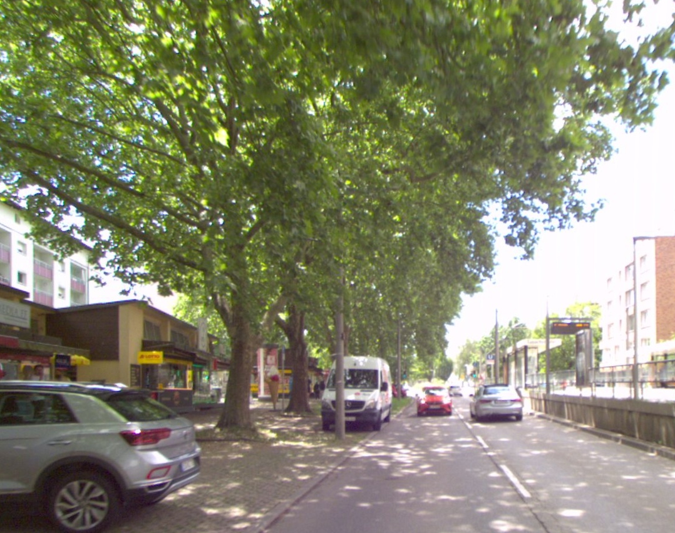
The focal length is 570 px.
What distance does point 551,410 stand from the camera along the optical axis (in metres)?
21.5

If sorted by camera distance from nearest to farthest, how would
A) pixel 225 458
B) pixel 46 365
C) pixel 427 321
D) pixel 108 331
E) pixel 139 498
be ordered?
1. pixel 139 498
2. pixel 225 458
3. pixel 46 365
4. pixel 108 331
5. pixel 427 321

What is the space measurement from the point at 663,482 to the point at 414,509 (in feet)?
13.5

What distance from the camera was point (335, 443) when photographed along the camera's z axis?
15.3m

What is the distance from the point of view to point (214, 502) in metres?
8.10

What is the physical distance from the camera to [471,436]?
16.3 metres

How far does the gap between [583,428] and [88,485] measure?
14.3 m

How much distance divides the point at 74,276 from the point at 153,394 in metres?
55.7

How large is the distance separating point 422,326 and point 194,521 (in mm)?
45620

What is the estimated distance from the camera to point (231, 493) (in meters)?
8.73

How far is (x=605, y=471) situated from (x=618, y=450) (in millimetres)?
2886

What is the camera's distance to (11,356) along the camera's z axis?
51.9 feet

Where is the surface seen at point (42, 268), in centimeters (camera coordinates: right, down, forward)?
(-2773, 98, 6220)

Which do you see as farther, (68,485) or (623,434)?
(623,434)

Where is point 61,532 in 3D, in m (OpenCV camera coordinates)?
(-2.66, 2.62, 5.70)

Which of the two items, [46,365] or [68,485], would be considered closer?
[68,485]

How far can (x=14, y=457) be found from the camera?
5914mm

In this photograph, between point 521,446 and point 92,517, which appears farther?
point 521,446

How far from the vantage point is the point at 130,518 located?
5.74 m

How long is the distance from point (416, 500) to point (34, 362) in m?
12.9

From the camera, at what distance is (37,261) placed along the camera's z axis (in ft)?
209

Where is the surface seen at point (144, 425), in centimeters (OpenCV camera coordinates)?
(-223, 192, 699)

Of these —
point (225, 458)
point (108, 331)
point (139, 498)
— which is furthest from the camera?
point (108, 331)
